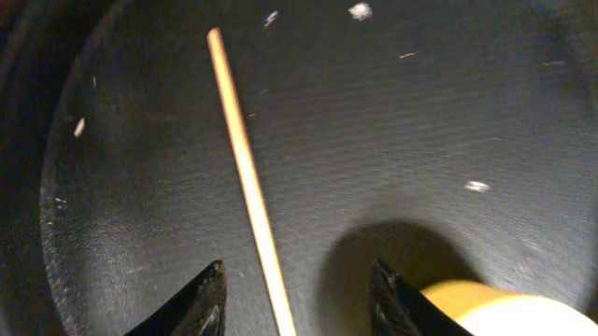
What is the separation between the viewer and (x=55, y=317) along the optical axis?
0.139 meters

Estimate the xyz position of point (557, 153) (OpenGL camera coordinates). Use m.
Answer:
(0.161, 0.009, -0.187)

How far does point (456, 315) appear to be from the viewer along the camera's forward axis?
140 millimetres

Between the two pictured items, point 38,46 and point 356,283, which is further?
point 356,283

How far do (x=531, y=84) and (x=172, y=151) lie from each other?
8.15 inches

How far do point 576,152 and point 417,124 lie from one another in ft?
0.373

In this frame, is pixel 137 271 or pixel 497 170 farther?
pixel 497 170

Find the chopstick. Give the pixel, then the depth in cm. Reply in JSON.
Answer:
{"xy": [245, 177], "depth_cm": 15.2}

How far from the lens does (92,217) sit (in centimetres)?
14.0

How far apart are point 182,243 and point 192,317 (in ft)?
0.295

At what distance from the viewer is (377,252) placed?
0.169 meters

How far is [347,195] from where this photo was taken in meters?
0.162

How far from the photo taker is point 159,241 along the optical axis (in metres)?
0.147

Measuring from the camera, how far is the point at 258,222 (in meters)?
0.155

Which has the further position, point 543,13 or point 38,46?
point 543,13

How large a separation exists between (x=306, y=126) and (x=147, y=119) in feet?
0.252

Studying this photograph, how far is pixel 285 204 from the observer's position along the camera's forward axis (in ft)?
0.515

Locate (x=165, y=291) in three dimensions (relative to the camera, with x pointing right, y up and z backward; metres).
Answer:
(-0.066, -0.061, -0.149)
